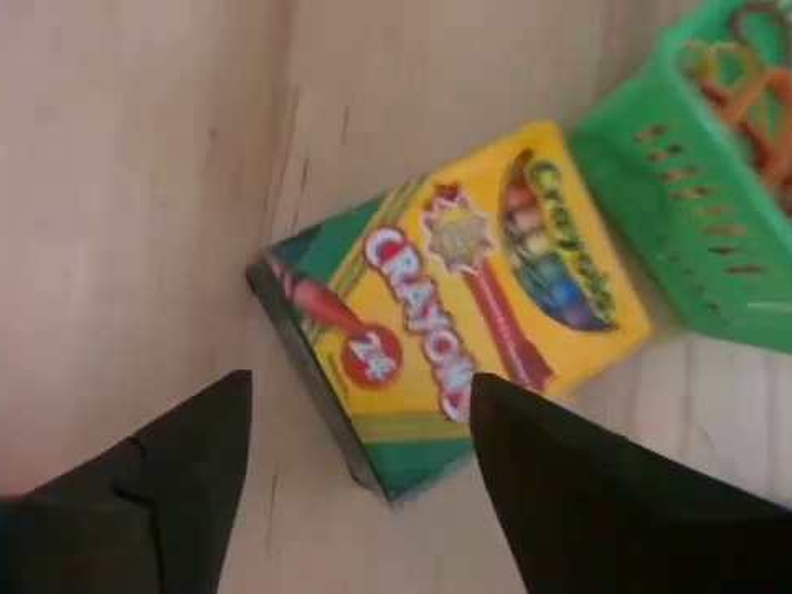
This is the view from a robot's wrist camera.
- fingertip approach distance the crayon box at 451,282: 4.0 cm.
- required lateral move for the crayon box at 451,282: Right.
